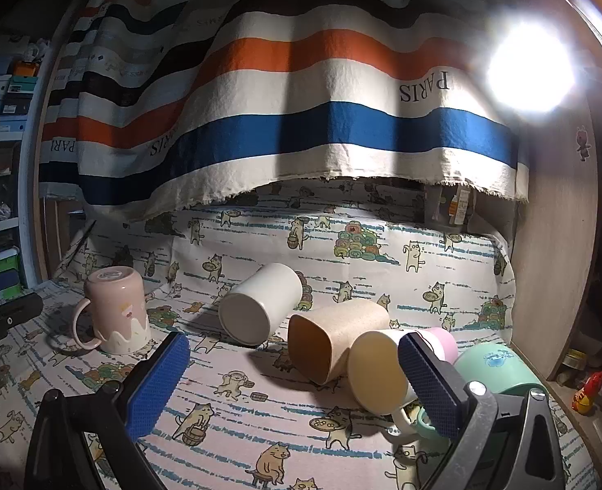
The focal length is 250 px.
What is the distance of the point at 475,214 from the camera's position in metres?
0.44

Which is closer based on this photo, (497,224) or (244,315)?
(244,315)

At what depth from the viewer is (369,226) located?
400mm

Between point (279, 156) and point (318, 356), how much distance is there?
0.958 ft

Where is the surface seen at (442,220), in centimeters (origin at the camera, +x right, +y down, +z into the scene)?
(23.9, -4.5, 37.6)

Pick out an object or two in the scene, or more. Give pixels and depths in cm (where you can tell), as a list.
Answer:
- tan cup [333, 339]: 21.7 cm
- wooden panel [552, 251]
- cream cup [378, 371]: 19.0 cm
- green mug [495, 371]: 13.0 cm
- white mug [260, 308]: 27.5 cm
- pink cup [444, 343]: 21.1 cm

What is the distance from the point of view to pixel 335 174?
33.4 centimetres

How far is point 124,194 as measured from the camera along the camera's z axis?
16.00 inches

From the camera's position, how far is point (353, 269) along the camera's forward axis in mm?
407

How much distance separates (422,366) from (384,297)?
327 mm

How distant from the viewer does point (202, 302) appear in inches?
15.74

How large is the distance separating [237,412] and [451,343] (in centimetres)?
22.6

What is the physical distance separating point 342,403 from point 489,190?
0.36 m

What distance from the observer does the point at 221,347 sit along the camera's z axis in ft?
0.93

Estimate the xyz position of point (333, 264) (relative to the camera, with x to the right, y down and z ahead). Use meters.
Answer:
(0.054, 0.032, 0.412)

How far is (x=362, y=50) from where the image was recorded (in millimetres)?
301

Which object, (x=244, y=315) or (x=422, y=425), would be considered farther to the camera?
(x=244, y=315)
